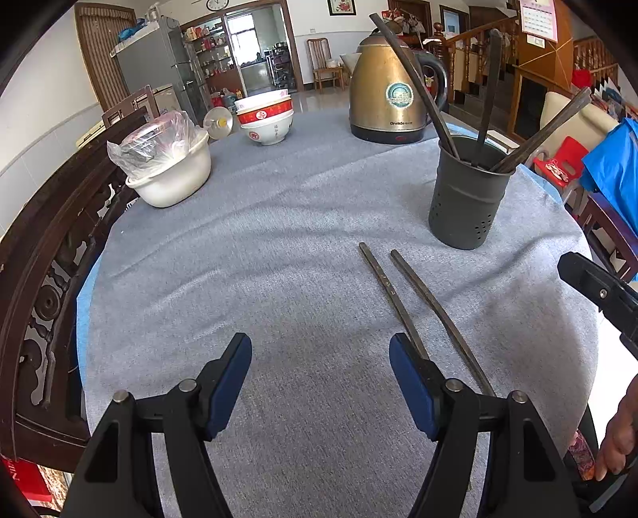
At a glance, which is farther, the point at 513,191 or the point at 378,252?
the point at 513,191

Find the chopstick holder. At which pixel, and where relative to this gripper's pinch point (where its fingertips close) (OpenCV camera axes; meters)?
(467, 199), offset (0.135, -0.101, 0.055)

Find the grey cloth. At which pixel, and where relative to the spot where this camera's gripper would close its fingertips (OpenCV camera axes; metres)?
[255, 279], offset (-0.064, -0.028, 0.116)

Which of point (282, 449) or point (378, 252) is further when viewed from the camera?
point (378, 252)

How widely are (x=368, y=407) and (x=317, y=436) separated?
1.71 inches

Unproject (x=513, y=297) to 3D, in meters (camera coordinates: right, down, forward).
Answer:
(0.194, 0.024, 0.186)

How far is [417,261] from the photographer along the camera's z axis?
232mm

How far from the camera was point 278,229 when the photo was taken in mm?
289

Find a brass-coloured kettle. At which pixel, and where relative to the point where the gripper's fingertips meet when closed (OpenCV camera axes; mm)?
(389, 92), offset (121, -344, 190)

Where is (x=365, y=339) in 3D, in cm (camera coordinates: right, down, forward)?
(3.8, 5.4, 19.3)

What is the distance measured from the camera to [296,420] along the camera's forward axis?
0.527 ft

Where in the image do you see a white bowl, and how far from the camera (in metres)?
(172, 175), 0.328 metres

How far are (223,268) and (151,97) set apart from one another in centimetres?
147.5

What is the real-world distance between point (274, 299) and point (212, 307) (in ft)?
0.23

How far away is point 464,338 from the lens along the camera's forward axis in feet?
0.58

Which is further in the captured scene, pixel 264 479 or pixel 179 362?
pixel 179 362

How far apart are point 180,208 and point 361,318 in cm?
35.5

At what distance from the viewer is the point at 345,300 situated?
0.717ft

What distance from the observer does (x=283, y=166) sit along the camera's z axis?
0.39m

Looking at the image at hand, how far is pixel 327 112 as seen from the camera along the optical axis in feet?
1.88

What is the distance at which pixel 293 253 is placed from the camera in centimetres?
26.2
